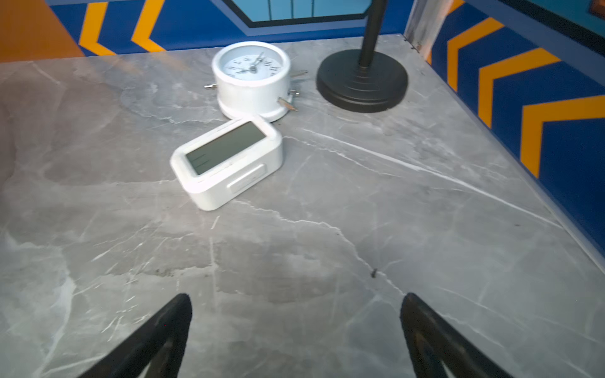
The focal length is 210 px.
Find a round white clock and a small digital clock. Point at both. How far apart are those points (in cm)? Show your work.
Round white clock: at (250, 82), depth ≈ 20.2 cm
Small digital clock: at (225, 160), depth ≈ 17.0 cm
Difference in the image plane ≈ 7.4 cm
Depth difference = 20.2 - 17.0 = 3.2 cm
Total distance = √(difference in the image plane² + depth difference²) = √(7.4² + 3.2²) = 8.1 cm
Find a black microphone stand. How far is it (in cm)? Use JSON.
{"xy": [361, 82], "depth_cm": 25.1}
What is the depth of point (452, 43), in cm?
34.0
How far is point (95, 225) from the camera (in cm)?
17.4
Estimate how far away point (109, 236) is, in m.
0.169
